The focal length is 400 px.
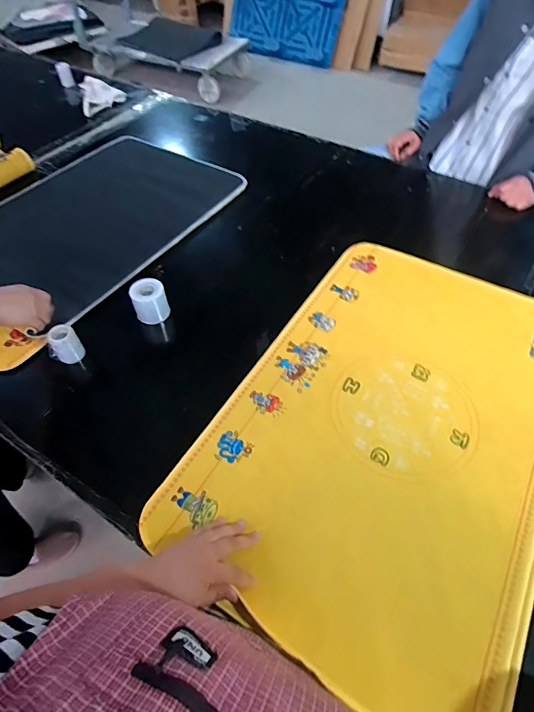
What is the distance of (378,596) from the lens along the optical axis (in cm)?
53.3

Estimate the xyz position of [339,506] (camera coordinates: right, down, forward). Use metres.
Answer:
(0.108, 0.225, 0.598)

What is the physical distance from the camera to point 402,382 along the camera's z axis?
731 millimetres

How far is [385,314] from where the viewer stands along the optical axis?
0.839 metres

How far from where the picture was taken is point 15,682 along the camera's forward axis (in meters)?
0.226

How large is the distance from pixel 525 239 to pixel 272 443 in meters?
1.062

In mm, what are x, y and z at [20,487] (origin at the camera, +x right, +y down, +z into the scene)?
(-908, 487, 1467)

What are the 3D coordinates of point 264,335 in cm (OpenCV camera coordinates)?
(-0.5, -4.1, 83.2)

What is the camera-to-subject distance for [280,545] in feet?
1.856

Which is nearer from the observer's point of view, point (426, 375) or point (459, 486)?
point (459, 486)

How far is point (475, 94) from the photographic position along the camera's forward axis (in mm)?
1088

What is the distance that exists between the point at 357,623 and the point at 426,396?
37.5 cm

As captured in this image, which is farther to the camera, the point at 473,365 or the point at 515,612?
the point at 473,365

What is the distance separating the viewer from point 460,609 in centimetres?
51.6

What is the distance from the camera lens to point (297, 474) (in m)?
0.626

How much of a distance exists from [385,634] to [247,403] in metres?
0.383

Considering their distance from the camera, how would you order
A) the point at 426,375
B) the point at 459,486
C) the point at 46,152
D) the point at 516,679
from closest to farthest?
1. the point at 516,679
2. the point at 459,486
3. the point at 426,375
4. the point at 46,152

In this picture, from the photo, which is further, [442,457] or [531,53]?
[531,53]

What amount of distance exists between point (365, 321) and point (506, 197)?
618 millimetres

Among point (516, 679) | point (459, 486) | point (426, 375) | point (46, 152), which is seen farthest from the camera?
point (46, 152)

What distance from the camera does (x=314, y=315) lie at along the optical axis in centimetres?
83.3

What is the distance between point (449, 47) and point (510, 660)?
4.742ft

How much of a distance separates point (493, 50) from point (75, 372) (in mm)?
1243
